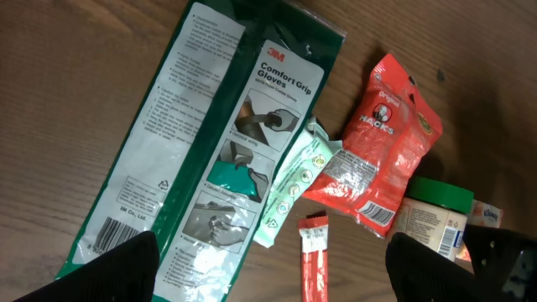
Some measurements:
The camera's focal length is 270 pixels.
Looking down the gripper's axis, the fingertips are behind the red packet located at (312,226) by 15.0 cm.
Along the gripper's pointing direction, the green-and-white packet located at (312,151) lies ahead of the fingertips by 15.8 cm.
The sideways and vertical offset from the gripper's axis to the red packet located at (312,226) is 4.4 cm right and 12.3 cm down.
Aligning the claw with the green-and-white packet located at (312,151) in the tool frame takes 4.0 cm right and 4.0 cm down.
